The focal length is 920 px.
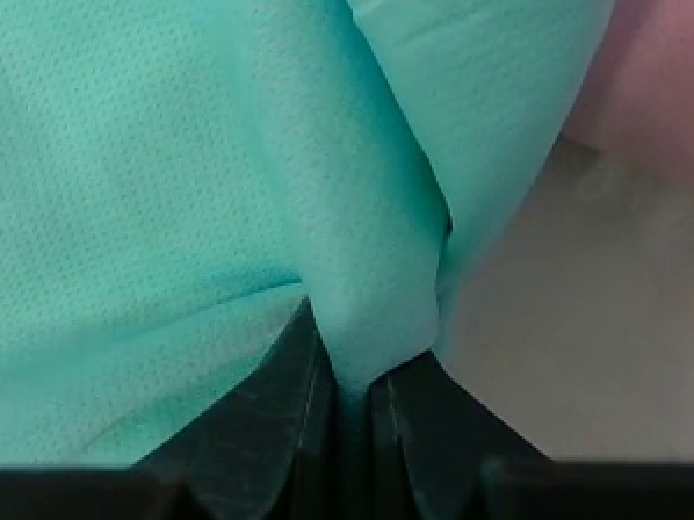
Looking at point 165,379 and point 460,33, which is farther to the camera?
point 165,379

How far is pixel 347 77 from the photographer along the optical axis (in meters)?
0.11

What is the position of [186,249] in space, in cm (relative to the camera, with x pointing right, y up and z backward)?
(-2.2, 0.2, -12.7)

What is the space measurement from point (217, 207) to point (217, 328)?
1.7 centimetres

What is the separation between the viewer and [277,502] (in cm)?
6.9

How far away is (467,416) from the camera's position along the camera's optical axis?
0.307 feet

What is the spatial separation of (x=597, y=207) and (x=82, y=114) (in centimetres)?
8.0

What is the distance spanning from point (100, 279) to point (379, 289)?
0.146 feet

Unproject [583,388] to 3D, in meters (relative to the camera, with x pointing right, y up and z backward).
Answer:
(0.038, -0.020, -0.147)

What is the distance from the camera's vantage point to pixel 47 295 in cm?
13.3

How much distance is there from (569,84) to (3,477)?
0.312 feet

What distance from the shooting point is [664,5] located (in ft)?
0.44

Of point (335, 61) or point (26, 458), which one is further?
point (26, 458)

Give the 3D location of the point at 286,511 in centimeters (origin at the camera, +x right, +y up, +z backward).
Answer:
(-0.5, -1.9, -7.2)

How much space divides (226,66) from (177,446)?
52 millimetres

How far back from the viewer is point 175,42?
0.12 m

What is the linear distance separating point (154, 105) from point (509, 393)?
0.07 metres

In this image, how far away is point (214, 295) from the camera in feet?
0.42

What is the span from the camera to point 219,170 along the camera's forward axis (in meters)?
0.12

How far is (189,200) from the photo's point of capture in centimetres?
12.5

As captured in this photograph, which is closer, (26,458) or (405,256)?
(405,256)
